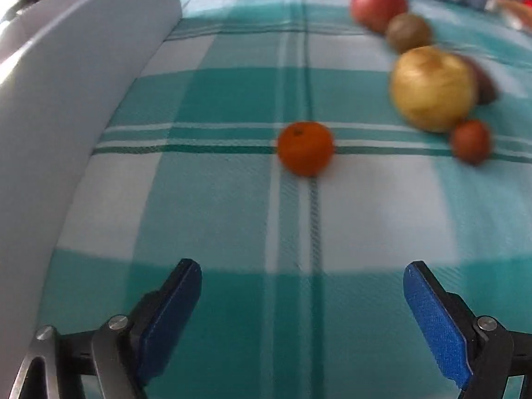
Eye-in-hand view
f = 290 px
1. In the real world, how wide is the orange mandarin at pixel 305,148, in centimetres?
Approx. 3.3 cm.
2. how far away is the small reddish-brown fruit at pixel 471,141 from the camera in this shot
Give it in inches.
Approx. 6.4 in.
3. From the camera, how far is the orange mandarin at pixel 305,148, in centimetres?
Approx. 15.4 cm.
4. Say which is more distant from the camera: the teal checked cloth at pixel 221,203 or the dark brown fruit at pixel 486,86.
The dark brown fruit.
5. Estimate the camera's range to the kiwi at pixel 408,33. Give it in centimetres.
Approx. 23.1 cm.
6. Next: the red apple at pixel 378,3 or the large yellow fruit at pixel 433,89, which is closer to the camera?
The large yellow fruit.
